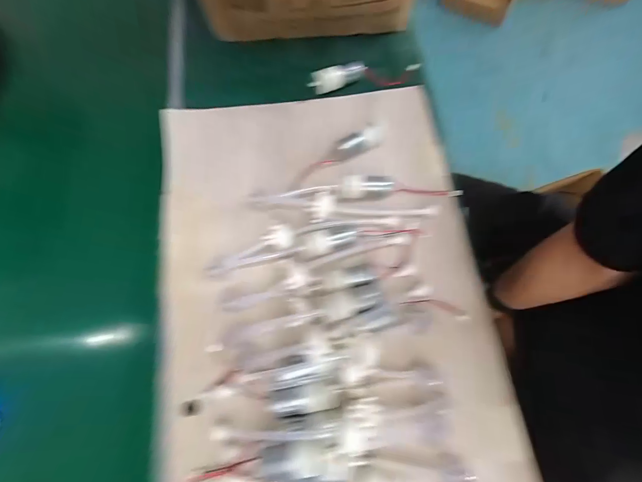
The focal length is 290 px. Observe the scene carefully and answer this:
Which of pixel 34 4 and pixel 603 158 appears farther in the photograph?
pixel 603 158

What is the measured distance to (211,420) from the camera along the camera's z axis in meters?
0.269

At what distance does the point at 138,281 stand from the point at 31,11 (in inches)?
23.56

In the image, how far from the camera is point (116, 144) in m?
0.619

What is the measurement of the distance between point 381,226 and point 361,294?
0.086m

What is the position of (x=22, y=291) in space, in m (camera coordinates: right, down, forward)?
(-0.573, 0.097, 0.560)

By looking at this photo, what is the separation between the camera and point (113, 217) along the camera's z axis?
2.091ft

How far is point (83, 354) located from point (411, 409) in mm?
626

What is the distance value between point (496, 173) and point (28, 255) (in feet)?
5.334

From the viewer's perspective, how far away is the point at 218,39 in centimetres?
41.3

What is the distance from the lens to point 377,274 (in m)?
0.312

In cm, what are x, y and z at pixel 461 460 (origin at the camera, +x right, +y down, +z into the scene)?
(12.7, 19.8, 26.4)

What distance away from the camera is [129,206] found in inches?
25.32

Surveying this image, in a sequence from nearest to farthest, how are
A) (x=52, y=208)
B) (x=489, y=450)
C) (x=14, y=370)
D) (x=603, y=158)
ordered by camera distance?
(x=489, y=450), (x=14, y=370), (x=52, y=208), (x=603, y=158)

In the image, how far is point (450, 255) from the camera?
0.325m

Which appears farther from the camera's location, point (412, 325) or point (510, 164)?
point (510, 164)

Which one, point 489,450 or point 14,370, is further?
point 14,370

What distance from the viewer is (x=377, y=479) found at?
0.248 metres

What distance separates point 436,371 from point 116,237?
68.3 centimetres

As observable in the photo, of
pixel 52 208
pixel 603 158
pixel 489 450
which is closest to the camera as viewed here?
pixel 489 450

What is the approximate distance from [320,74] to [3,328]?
708 mm

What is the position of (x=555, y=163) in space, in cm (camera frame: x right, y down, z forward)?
(103.3, -34.2, 128.6)

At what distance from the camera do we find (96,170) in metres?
0.606
